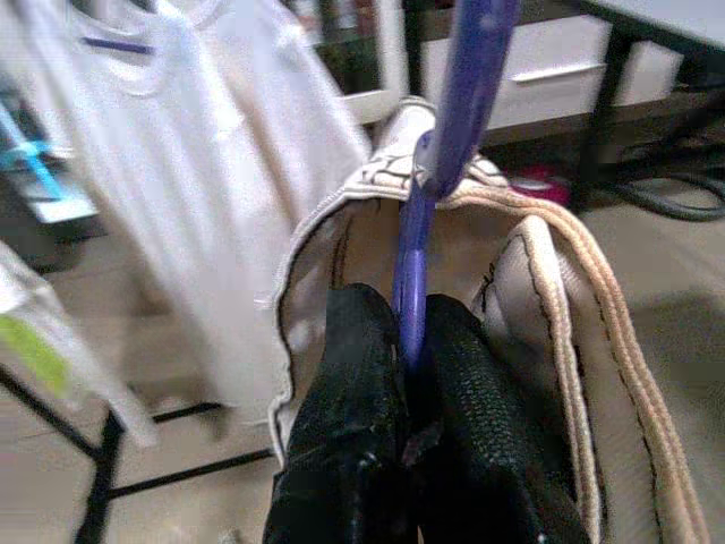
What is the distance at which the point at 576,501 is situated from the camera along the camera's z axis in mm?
75

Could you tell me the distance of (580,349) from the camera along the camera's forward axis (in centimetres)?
7.8

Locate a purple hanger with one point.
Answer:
[454, 112]

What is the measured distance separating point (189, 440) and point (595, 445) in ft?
3.047

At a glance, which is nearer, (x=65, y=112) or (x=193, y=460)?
(x=65, y=112)

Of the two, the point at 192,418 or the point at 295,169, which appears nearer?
the point at 295,169

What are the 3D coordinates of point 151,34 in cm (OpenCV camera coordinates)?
(-19.4, -21.1, 41.3)

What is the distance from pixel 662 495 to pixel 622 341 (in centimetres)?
2.4

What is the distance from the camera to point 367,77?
2.990ft

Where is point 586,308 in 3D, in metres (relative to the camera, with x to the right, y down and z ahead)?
(0.037, 0.007, 0.076)

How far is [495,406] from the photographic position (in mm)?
61

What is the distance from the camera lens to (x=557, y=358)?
0.077 metres

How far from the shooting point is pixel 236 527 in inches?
30.01

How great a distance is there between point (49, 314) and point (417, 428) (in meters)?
0.602

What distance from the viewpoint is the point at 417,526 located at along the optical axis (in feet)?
0.203

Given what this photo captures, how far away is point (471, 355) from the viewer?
70 millimetres

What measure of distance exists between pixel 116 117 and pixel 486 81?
51.3 cm

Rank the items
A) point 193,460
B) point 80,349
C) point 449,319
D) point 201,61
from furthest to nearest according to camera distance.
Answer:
point 193,460 > point 80,349 > point 201,61 > point 449,319
